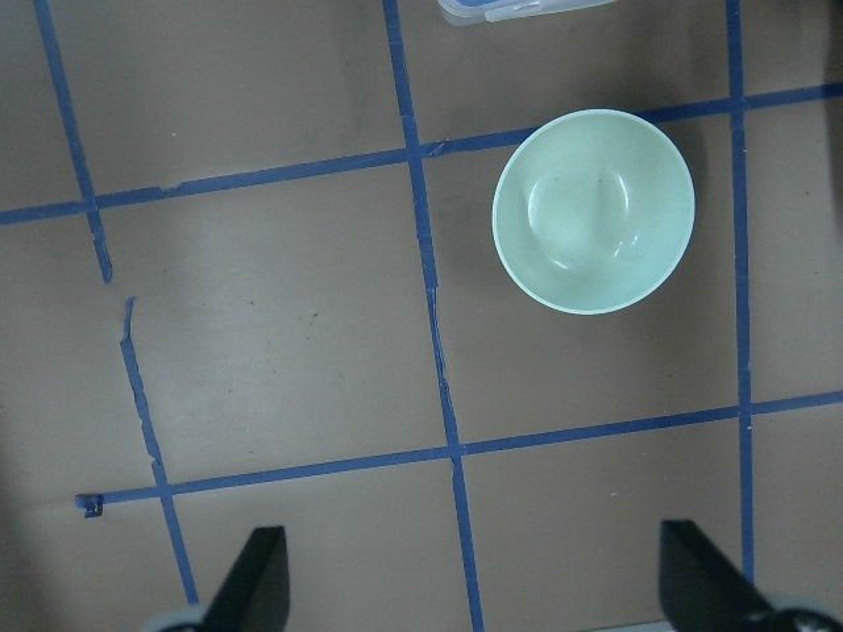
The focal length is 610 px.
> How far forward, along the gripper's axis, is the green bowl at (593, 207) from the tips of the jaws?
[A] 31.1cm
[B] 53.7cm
[A]
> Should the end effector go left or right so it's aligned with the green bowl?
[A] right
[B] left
[A]
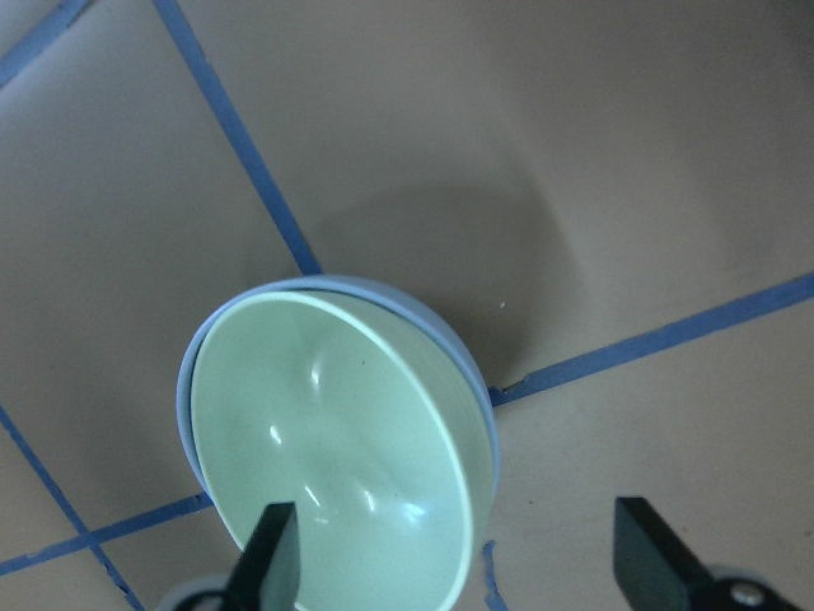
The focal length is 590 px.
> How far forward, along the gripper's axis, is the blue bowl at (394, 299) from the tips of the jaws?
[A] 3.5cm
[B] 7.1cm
[B]
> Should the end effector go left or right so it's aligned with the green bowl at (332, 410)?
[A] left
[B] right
[A]
